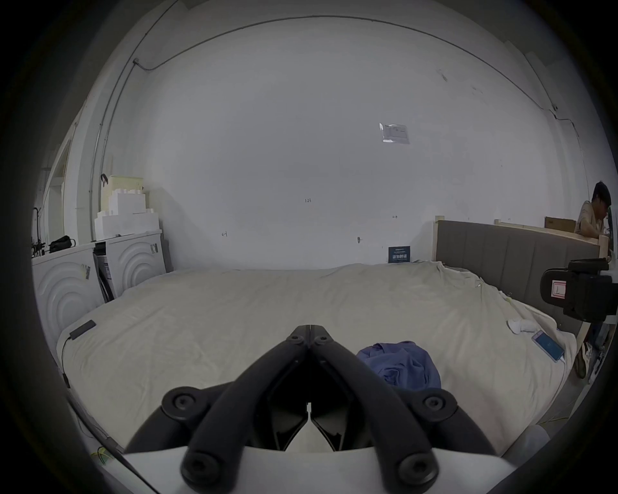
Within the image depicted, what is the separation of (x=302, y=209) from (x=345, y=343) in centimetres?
93.7

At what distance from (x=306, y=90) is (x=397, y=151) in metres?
0.82

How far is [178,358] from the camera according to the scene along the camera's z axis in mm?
352

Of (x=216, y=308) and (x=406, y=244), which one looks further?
(x=406, y=244)

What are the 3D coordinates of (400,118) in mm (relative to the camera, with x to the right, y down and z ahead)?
(696, -990, 1048)

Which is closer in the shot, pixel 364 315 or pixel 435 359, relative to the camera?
pixel 435 359

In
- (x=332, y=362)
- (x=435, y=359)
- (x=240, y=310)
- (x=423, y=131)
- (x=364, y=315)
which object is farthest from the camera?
(x=423, y=131)

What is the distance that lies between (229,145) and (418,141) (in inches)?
56.55

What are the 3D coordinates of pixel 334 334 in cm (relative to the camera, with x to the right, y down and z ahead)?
(7.4, 25.7, 49.9)

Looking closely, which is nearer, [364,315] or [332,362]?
[332,362]

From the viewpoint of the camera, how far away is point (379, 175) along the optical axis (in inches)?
45.20

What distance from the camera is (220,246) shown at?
1.29 meters

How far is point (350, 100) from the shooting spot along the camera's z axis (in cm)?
104.8

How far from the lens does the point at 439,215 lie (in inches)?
45.73

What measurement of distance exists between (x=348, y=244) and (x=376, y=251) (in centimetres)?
21.3

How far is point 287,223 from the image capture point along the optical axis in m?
1.24

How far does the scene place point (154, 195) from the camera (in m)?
1.25

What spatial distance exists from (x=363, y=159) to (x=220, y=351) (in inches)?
51.48

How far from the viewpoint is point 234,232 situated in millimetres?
1267

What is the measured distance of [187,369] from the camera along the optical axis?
1.058 feet

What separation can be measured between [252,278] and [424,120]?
1.73 metres

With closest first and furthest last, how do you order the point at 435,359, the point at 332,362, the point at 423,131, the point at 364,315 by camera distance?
1. the point at 332,362
2. the point at 435,359
3. the point at 364,315
4. the point at 423,131

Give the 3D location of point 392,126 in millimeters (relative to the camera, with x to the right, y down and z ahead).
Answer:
(612, -900, 1070)
